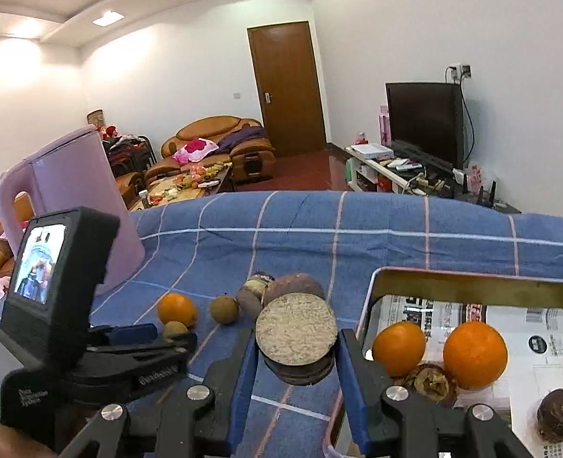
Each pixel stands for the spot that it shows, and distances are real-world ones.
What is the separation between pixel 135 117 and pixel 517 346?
4665mm

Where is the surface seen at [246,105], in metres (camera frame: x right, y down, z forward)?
(-0.522, -1.796, 3.971)

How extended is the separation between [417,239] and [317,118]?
4.312 metres

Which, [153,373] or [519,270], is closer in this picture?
[153,373]

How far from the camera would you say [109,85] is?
350.4 cm

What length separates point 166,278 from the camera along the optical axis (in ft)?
1.115

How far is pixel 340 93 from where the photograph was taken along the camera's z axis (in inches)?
131.93

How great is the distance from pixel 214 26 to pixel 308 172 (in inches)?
104.24

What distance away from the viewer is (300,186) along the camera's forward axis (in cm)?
303.0

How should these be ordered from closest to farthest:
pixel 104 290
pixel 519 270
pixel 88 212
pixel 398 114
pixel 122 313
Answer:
pixel 88 212 < pixel 519 270 < pixel 122 313 < pixel 104 290 < pixel 398 114

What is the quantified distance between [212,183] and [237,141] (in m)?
1.674

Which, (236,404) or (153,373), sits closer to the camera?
(236,404)

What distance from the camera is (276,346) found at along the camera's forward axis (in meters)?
0.105

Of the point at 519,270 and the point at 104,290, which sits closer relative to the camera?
the point at 519,270

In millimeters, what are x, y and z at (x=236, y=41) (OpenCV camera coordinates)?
(-677, -2735, 3578)

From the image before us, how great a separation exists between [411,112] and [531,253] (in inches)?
66.29

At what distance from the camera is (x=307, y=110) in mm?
4131

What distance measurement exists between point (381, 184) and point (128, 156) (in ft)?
10.428

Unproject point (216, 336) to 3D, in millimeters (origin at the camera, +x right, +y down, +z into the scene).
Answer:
(-59, 94, 241)

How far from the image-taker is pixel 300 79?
3931mm

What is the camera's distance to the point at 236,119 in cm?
376.4

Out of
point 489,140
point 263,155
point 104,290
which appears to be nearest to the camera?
point 104,290

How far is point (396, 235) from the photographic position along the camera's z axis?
0.258 m
